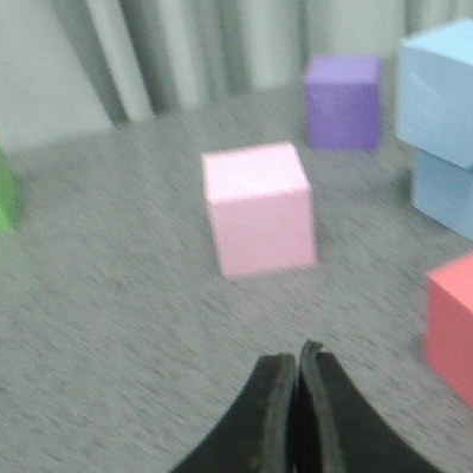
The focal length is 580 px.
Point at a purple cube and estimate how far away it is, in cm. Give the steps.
Position in the image: (343, 83)
Endpoints: (305, 101), (380, 101)
Size in pixels = 380 - 305 = 75 px
True size ~ 6.2 cm
Depth = focal length * true size / size in pixels = 580 * 6.2 / 75 = 47.9 cm
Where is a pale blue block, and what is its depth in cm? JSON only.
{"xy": [468, 79], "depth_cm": 31.6}
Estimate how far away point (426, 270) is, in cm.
36.9
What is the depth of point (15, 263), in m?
0.417
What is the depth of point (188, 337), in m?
0.342
